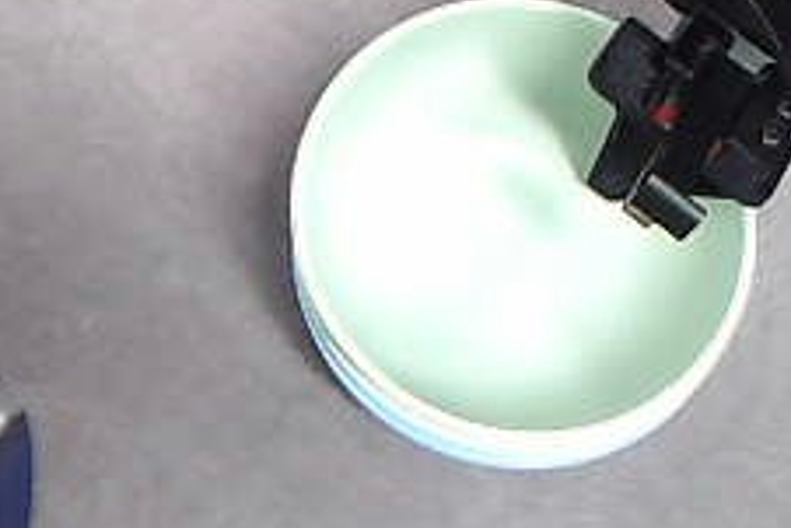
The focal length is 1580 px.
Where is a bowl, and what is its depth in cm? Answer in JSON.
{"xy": [488, 302], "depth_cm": 51.2}
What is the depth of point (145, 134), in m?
0.55
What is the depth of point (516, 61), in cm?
52.8
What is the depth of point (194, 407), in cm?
51.2
